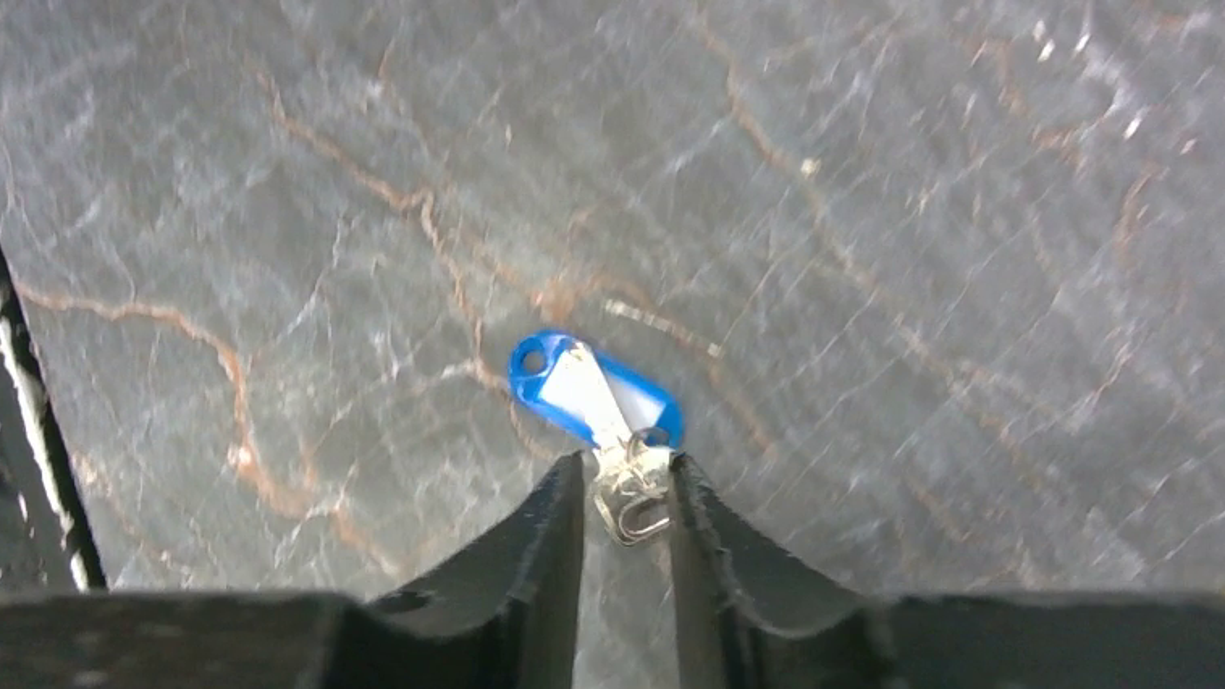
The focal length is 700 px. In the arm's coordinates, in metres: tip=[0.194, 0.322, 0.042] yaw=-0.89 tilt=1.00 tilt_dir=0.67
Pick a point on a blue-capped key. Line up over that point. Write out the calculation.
Blue-capped key: at (553, 395)
Spot straight below the gripper: (625, 469)
Error right in the image ≈ -0.018 m
Error up in the image ≈ 0.018 m
Image right, in the arm's axes = (cos(yaw), sin(yaw)) = (cos(-0.89), sin(-0.89)) = (0.629, -0.777)
Image up, in the arm's axes = (-sin(yaw), cos(yaw)) = (0.777, 0.629)
Move = error right · image right + error up · image up = -0.018 · (0.629, -0.777) + 0.018 · (0.777, 0.629) = (0.003, 0.025) m
Goal = tip + move = (0.194, 0.322) + (0.003, 0.025) = (0.197, 0.347) m
Distance to move = √(0.003² + 0.025²) = 0.025 m
Already lined up (within 0.02 m)? 0.025 ≥ 0.02, so no
